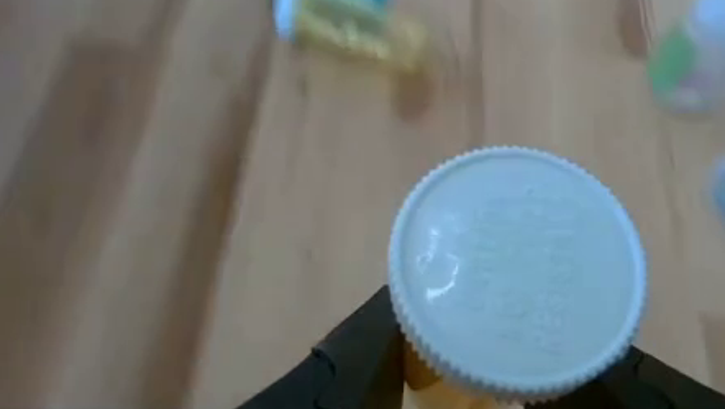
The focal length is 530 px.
Operator: Direction check: does moving the yellow bottle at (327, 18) to the white cap at (517, 261) mean going left or right in the image?
Robot: right
Operator: Is the white cap at (517, 261) narrow enough for fingers limited to a 0.02m opening?
Robot: no
Operator: Is the white cap at (517, 261) located up or down from the yellow bottle, as seen in the picture?
Robot: down
Operator: The yellow bottle is the goal; which way does the white cap at (517, 261) move relative to the camera: farther or closer?
Robot: farther
